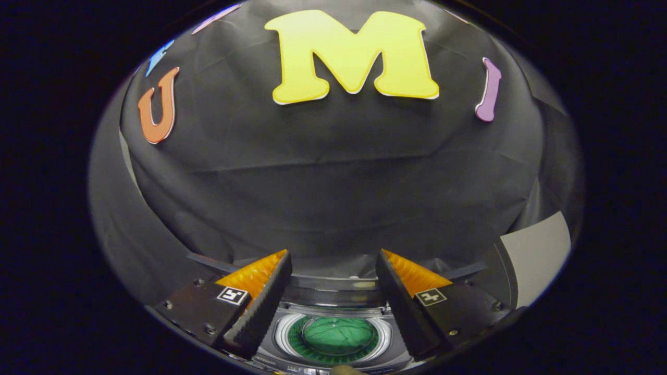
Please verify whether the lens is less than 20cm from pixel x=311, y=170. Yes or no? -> No
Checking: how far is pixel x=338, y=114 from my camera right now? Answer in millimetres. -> 332mm
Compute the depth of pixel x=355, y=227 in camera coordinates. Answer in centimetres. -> 58.3cm
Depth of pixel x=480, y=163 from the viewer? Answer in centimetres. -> 41.3cm
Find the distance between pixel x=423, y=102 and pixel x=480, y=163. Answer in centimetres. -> 33.3cm
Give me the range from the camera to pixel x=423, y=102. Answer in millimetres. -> 308mm
